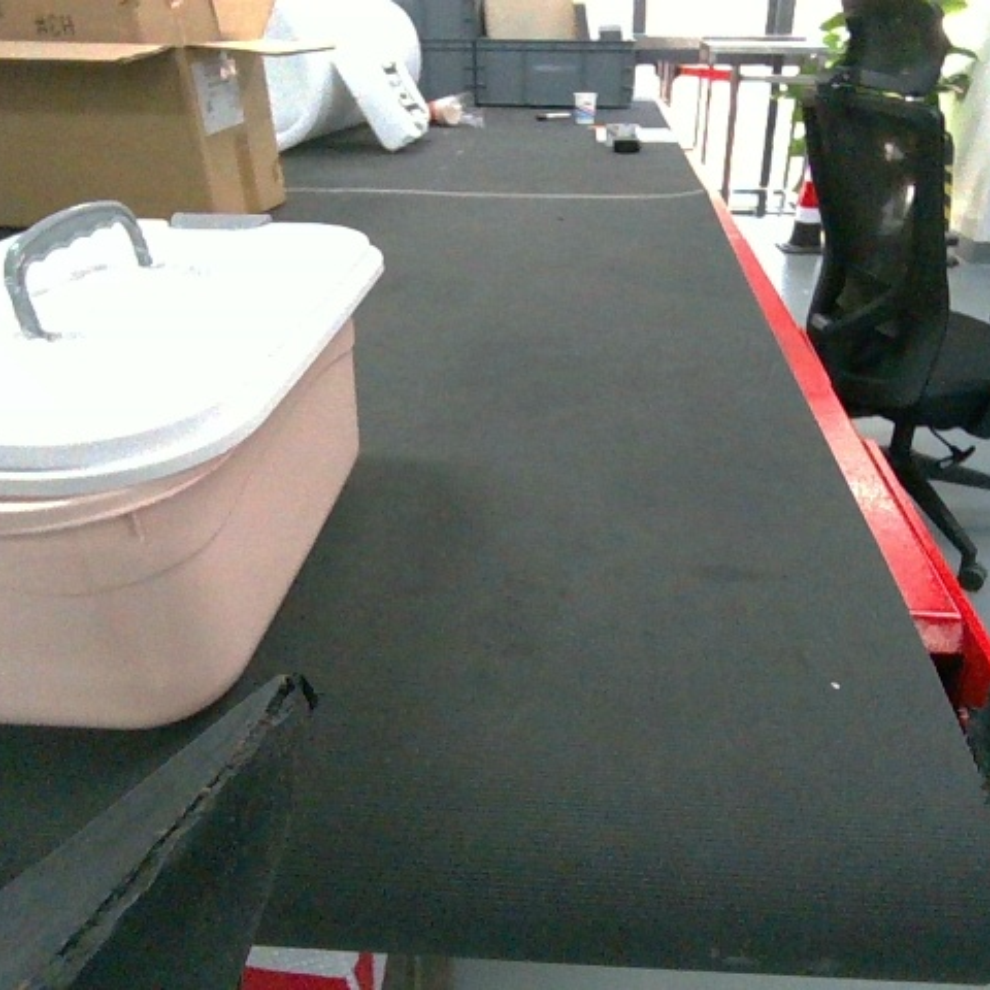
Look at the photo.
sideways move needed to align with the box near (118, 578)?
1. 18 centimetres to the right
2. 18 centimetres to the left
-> 2
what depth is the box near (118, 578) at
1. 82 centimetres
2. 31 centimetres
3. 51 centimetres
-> 2
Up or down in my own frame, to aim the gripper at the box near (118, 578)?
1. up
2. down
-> 2
